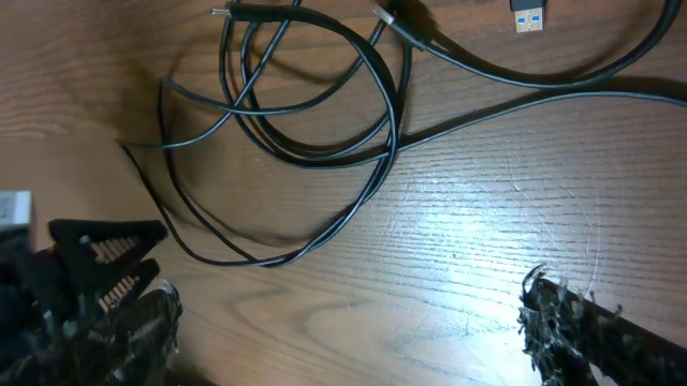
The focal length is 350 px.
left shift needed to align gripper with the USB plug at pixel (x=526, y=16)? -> no
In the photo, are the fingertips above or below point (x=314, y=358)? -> The fingertips appear above point (x=314, y=358) in the photo.
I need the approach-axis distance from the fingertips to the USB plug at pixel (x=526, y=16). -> The USB plug at pixel (x=526, y=16): 116 millimetres.
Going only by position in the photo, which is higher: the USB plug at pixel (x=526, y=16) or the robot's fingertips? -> In the photo, the USB plug at pixel (x=526, y=16) appears higher than the robot's fingertips.
